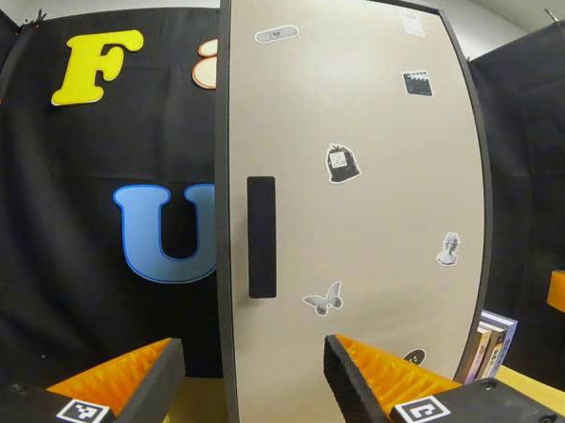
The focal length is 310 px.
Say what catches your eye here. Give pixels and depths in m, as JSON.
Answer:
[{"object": "black vertical handle", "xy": [262, 237], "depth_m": 0.307}, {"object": "tall beige cabinet", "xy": [354, 213], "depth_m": 0.335}]

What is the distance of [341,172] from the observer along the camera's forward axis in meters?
0.333

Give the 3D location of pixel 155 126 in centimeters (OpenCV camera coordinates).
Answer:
(-33.4, -25.8, 72.6)

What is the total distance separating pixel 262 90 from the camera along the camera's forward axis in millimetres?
326

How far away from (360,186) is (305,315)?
0.180 meters

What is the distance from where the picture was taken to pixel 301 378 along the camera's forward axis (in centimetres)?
34.4

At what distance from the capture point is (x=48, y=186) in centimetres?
64.5

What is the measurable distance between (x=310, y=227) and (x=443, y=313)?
239mm

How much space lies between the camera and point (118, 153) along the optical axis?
69.7 cm

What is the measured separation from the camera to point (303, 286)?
334 mm

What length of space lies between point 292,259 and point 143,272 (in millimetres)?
538

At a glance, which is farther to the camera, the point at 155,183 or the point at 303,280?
the point at 155,183

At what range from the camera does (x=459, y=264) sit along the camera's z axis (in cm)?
35.1

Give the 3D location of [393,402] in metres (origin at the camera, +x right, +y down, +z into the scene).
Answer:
(0.042, 0.077, 0.082)

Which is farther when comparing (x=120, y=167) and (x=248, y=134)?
(x=120, y=167)

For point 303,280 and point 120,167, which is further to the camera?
point 120,167

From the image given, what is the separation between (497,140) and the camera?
986 millimetres
